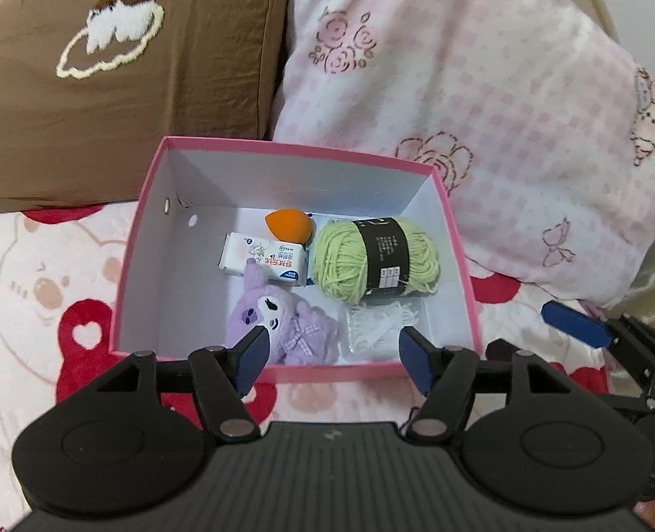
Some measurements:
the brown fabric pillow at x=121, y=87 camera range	25.5 cm
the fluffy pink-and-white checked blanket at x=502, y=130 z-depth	31.0 cm
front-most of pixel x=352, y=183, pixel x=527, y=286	Pixel x=352, y=183
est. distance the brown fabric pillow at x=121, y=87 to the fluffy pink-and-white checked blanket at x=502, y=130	42.2 cm
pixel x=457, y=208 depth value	37.6 cm
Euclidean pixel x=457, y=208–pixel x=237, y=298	27.8 cm
